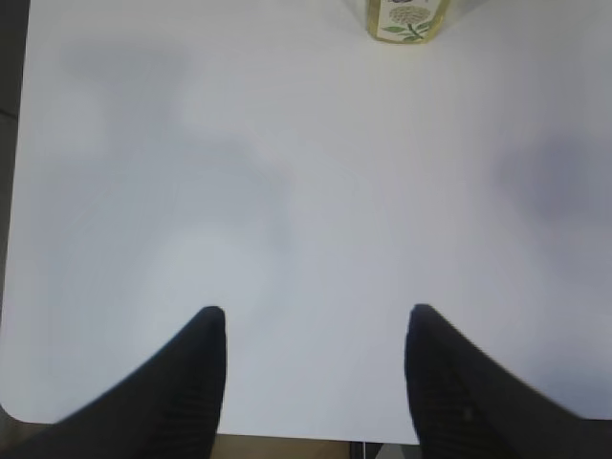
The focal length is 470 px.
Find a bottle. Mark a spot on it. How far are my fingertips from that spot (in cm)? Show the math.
Where the fingertips would meet: pixel (314, 339), depth ≈ 12.0 cm
Bottle: pixel (396, 21), depth ≈ 35.1 cm
Forward = object depth − fingertip depth = 35.1 − 12.0 = 23.1 cm
Right of the fingertips ≈ 6.5 cm
Down from the fingertips ≈ -17.5 cm
Distance = √(forward² + right² + down²) = √(23.1² + 6.5² + (-17.5)²) = 29.7 cm
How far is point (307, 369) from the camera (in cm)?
36.7
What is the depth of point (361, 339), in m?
0.366
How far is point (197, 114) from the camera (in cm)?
39.3
